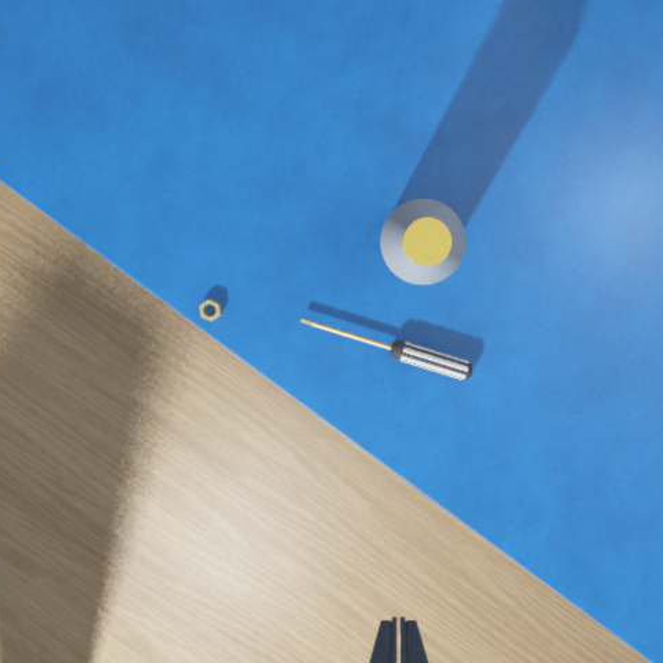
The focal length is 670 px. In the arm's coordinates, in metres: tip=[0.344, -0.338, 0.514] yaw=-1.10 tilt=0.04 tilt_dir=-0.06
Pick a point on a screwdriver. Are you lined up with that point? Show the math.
Screwdriver: at (412, 354)
Spot straight below the gripper: (387, 349)
Error right in the picture ≈ 0.021 m
Error up in the picture ≈ -0.001 m
Picture right, in the arm's axes = (cos(yaw), sin(yaw)) = (cos(-1.10), sin(-1.10)) = (0.454, -0.891)
Picture up, in the arm's axes = (-sin(yaw), cos(yaw)) = (0.891, 0.454)
Move = error right × picture right + error up × picture up = 0.021 × (0.454, -0.891) + (-0.001) × (0.891, 0.454) = (0.009, -0.019) m
New position = tip + move = (0.344, -0.338) + (0.009, -0.019) = (0.353, -0.357) m
Distance to move = √(0.009² + (-0.019)²) = 0.021 m
Lined up (within 0.02 m)? 0.021 ≥ 0.02, so no
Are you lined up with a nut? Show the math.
Nut: at (217, 310)
Spot straight below the gripper: (387, 349)
Error right in the picture ≈ -0.143 m
Error up in the picture ≈ 0.037 m
Picture right, in the arm's axes = (cos(yaw), sin(yaw)) = (cos(-1.10), sin(-1.10)) = (0.454, -0.891)
Picture up, in the arm's axes = (-sin(yaw), cos(yaw)) = (0.891, 0.454)
Move = error right × picture right + error up × picture up = -0.143 × (0.454, -0.891) + 0.037 × (0.891, 0.454) = (-0.032, 0.144) m
New position = tip + move = (0.344, -0.338) + (-0.032, 0.144) = (0.312, -0.194) m
Distance to move = √((-0.032)² + 0.144²) = 0.148 m
Lined up (within 0.02 m)? 0.148 ≥ 0.02, so no
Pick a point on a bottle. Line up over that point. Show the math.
Bottle: at (423, 242)
Spot straight below the gripper: (387, 349)
Error right in the picture ≈ 0.023 m
Error up in the picture ≈ 0.091 m
Picture right, in the arm's axes = (cos(yaw), sin(yaw)) = (cos(-1.10), sin(-1.10)) = (0.454, -0.891)
Picture up, in the arm's axes = (-sin(yaw), cos(yaw)) = (0.891, 0.454)
Move = error right × picture right + error up × picture up = 0.023 × (0.454, -0.891) + 0.091 × (0.891, 0.454) = (0.092, 0.021) m
New position = tip + move = (0.344, -0.338) + (0.092, 0.021) = (0.436, -0.317) m
Distance to move = √(0.092² + 0.021²) = 0.094 m
Already lined up (within 0.02 m)? 0.094 ≥ 0.02, so no
